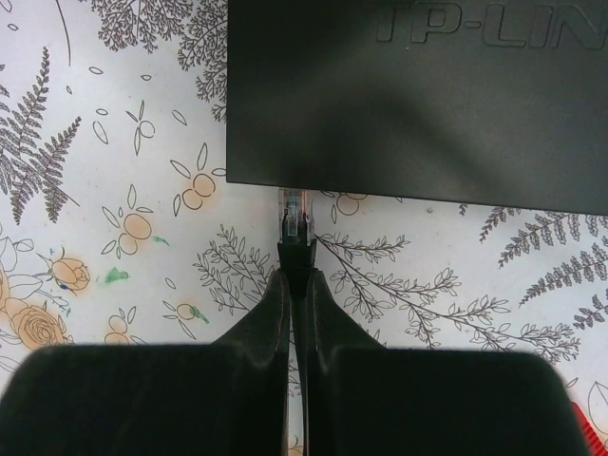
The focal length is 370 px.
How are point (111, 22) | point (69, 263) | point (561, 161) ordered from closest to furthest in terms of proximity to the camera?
point (561, 161) → point (111, 22) → point (69, 263)

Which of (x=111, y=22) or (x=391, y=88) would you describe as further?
(x=111, y=22)

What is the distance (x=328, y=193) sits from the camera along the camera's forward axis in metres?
0.14

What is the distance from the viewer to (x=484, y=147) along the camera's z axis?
10.9 cm

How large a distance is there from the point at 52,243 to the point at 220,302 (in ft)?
0.27

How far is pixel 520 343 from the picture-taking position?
0.15 metres

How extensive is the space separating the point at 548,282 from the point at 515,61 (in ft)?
0.28

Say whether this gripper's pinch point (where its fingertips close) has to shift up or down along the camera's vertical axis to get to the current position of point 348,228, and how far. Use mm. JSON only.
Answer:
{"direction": "up", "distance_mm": 21}

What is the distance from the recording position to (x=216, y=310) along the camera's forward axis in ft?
0.54

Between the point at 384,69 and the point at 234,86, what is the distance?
46 mm

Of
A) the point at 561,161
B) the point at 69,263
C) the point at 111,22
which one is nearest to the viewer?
the point at 561,161

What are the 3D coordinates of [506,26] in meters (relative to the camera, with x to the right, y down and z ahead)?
(0.055, -0.056, 0.100)

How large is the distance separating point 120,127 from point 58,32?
0.04m

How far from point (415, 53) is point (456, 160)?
33mm

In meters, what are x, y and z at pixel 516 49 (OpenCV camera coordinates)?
(0.058, -0.050, 0.101)

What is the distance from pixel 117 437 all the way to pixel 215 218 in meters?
0.13

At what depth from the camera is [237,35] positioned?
0.11 m

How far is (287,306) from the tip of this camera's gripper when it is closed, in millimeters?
41

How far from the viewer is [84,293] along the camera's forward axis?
17.4cm

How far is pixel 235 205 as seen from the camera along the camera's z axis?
0.496ft

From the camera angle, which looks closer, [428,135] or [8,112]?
[428,135]

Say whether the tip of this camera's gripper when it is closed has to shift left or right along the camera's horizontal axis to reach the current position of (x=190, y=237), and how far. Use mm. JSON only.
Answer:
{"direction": "left", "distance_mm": 47}

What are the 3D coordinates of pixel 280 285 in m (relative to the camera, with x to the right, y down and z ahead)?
(-0.008, 0.018, 0.124)

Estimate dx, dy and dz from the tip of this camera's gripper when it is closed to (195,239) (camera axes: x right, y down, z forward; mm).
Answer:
(-45, -16, 9)

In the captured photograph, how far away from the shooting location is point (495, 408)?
0.03 metres

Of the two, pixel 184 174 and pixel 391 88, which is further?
pixel 184 174

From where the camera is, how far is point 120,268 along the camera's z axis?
16.7 centimetres
